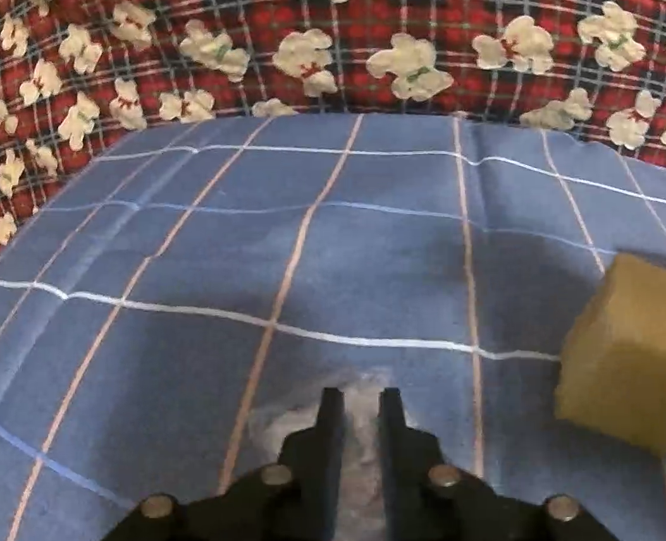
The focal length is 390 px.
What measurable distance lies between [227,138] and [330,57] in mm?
120

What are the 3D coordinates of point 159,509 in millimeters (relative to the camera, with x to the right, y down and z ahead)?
(-36, 47, 62)

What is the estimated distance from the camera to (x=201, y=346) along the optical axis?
0.531ft

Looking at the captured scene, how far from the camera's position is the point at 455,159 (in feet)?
0.91

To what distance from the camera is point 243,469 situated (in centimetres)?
12.0

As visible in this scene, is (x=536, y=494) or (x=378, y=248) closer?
(x=536, y=494)

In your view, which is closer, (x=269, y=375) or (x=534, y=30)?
(x=269, y=375)

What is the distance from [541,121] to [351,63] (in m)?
0.19

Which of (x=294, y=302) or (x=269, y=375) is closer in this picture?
(x=269, y=375)

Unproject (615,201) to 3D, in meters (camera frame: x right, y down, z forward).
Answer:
(0.221, -0.061, 0.244)

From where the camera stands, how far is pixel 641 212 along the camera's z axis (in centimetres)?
23.6

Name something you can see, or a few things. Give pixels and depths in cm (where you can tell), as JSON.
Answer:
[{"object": "blue checked worktop", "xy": [309, 261], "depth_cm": 19.7}, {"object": "packet", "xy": [365, 471]}]

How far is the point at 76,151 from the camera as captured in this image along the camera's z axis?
1.439 feet

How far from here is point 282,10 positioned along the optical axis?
286 mm

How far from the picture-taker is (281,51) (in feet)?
1.05

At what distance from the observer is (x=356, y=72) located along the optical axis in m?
0.33

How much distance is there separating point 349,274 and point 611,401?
130mm

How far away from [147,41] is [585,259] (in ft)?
1.45
